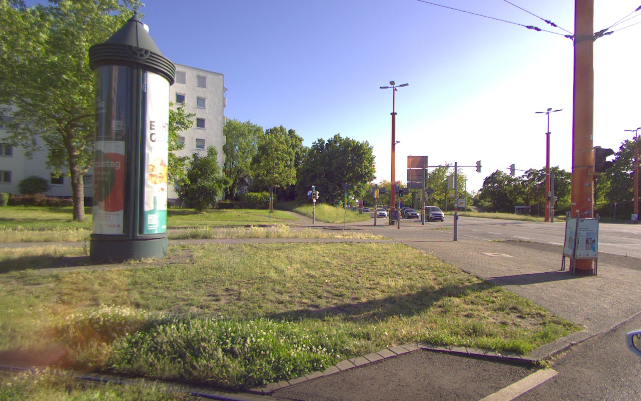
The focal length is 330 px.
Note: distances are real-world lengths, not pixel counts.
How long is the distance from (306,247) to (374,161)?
4999 cm

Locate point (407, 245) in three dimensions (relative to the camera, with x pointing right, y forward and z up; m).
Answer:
(2.79, 10.79, -1.32)

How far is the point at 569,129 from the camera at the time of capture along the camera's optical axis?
797cm

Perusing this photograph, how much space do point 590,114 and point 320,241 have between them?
7773 millimetres

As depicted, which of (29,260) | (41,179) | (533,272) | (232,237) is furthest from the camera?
(41,179)

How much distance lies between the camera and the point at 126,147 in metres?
6.83

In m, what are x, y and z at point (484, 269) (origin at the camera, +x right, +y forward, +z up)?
(3.47, 7.08, -1.37)

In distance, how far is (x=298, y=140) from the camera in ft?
245

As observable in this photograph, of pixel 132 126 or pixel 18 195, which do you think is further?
pixel 18 195

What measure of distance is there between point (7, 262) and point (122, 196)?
2119 millimetres

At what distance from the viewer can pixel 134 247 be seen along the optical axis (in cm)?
697

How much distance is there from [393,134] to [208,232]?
2265cm

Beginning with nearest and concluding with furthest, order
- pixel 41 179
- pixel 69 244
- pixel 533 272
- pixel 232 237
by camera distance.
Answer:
1. pixel 533 272
2. pixel 69 244
3. pixel 232 237
4. pixel 41 179

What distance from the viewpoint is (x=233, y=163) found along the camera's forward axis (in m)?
77.8

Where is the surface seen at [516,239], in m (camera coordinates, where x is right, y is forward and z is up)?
(8.58, 14.59, -1.54)

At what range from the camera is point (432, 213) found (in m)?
38.6

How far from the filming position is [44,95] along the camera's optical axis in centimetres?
1761

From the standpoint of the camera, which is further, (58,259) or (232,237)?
(232,237)

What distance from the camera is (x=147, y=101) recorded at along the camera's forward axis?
7.10m

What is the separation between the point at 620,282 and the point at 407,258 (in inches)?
165

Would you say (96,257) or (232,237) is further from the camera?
(232,237)

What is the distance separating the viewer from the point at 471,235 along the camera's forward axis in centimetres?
1592

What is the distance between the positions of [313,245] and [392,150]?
2263 cm
